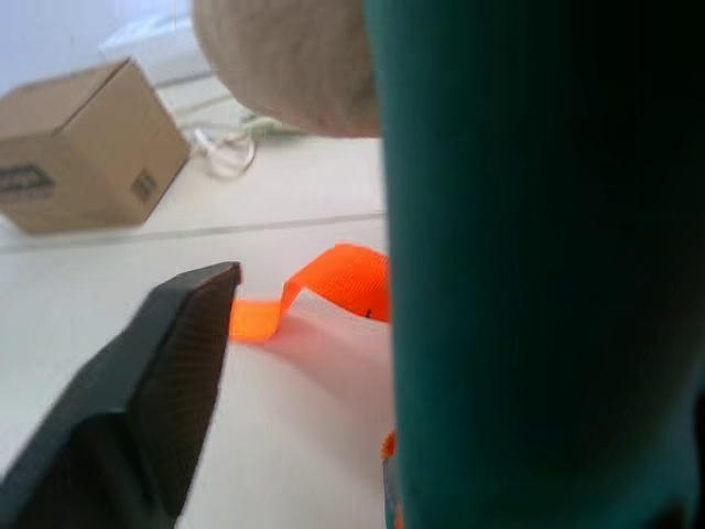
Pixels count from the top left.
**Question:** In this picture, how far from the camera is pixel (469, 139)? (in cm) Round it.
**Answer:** 5 cm

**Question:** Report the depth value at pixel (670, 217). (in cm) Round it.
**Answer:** 5 cm

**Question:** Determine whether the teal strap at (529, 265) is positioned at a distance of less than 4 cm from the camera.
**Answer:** No

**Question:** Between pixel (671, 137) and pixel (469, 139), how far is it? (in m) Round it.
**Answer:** 0.02 m

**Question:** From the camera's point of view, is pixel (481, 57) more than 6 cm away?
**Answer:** No

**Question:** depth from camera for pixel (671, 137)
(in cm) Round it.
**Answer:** 4 cm

